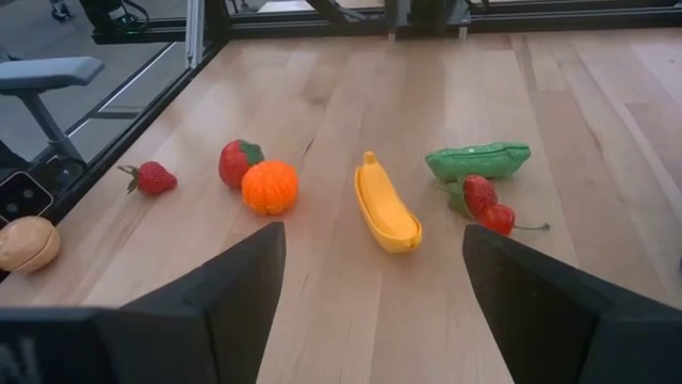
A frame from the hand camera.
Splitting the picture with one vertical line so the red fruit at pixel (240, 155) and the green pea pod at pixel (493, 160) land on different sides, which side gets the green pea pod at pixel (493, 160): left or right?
right
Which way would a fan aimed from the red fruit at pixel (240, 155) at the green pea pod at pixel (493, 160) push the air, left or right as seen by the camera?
right
